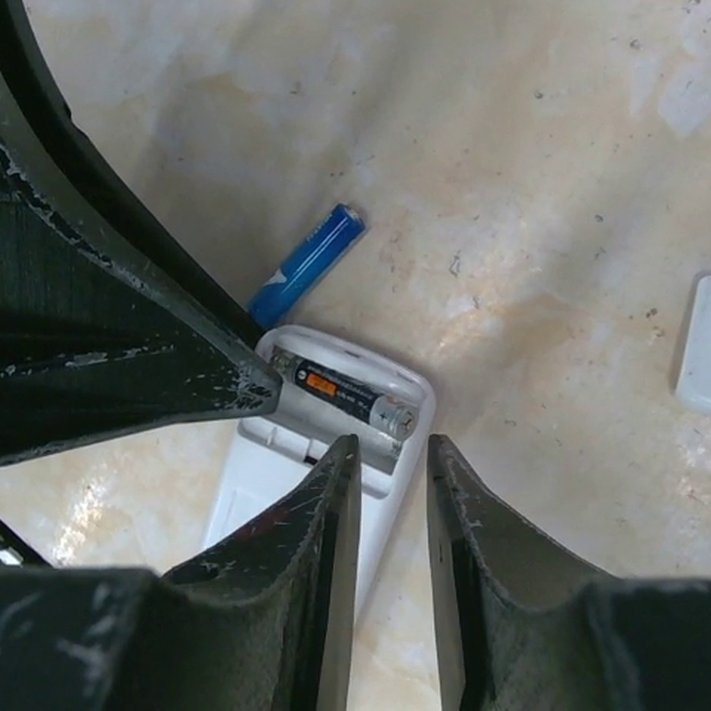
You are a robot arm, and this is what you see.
Question: How far is it, along the gripper's heading, from the fingertips to the blue battery at pixel <308, 262>? Round it.
Answer: 6 cm

Question: Would lining up on the blue battery at pixel <308, 262> mean heading right? Answer yes or no.
Answer: no

